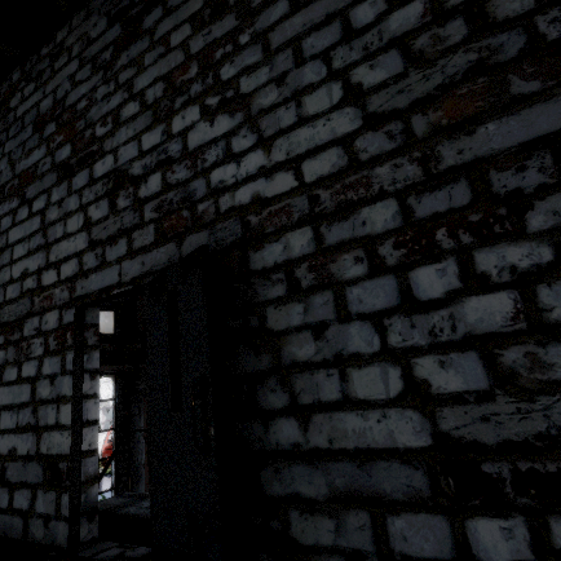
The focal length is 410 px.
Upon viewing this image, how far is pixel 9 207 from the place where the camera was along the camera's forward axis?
18.1 ft

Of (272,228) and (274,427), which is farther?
(272,228)

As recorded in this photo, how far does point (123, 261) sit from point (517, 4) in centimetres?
365

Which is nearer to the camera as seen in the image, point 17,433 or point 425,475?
point 425,475

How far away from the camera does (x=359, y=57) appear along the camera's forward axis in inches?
111

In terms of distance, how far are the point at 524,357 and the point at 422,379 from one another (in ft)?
1.71

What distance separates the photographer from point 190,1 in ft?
13.0

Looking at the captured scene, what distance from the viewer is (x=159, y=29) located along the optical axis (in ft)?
13.8

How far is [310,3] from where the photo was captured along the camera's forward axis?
3.13 metres

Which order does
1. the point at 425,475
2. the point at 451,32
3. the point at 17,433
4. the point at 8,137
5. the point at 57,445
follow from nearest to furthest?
the point at 425,475 → the point at 451,32 → the point at 57,445 → the point at 17,433 → the point at 8,137

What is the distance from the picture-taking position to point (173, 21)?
13.4 feet

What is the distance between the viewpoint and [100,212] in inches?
170

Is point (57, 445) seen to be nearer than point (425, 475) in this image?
No

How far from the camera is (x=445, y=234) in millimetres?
2397

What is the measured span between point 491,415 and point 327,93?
2303mm

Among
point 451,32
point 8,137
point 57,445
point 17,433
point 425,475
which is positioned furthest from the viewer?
point 8,137

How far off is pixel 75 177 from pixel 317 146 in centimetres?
320

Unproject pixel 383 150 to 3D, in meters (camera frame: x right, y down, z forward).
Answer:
(0.67, -0.86, 2.66)

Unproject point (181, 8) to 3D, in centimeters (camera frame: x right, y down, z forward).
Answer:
(-103, -284, 403)

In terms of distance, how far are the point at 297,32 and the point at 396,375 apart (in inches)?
106

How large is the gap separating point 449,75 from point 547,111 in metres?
0.61

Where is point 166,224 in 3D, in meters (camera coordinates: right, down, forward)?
(-1.04, -0.53, 3.72)

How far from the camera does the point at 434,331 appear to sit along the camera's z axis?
93.6 inches
